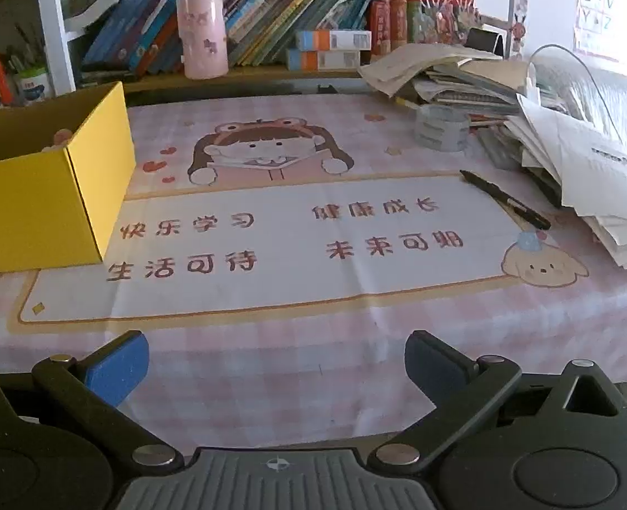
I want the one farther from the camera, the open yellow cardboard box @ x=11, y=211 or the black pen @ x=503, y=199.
The black pen
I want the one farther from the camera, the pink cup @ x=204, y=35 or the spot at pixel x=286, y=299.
The pink cup @ x=204, y=35
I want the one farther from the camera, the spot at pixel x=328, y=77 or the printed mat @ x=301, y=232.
The spot at pixel x=328, y=77
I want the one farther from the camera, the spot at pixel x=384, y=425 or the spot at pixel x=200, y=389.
The spot at pixel x=384, y=425
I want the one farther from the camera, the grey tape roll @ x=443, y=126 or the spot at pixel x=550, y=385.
The grey tape roll @ x=443, y=126
